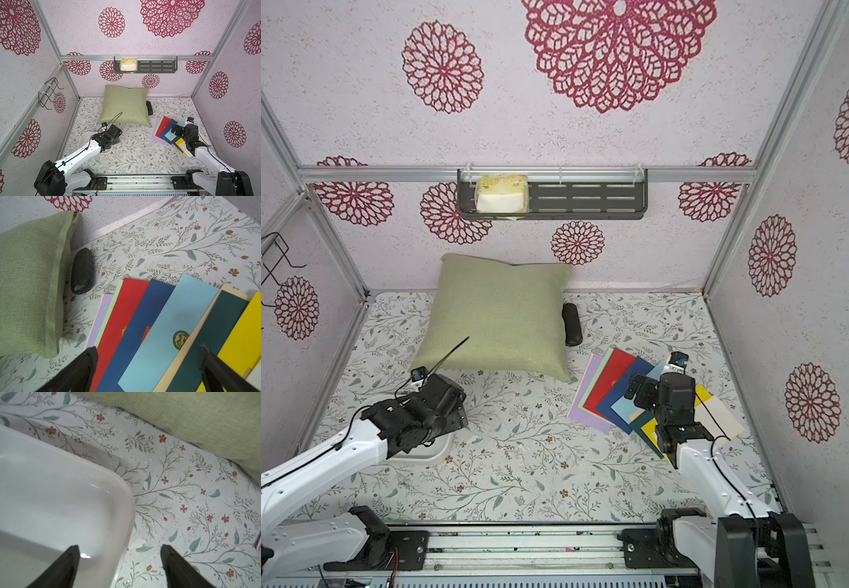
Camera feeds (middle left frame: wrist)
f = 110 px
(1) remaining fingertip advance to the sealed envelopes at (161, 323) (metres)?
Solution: about 0.102 m
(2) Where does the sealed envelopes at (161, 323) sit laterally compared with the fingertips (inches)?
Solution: 1.0 in to the right
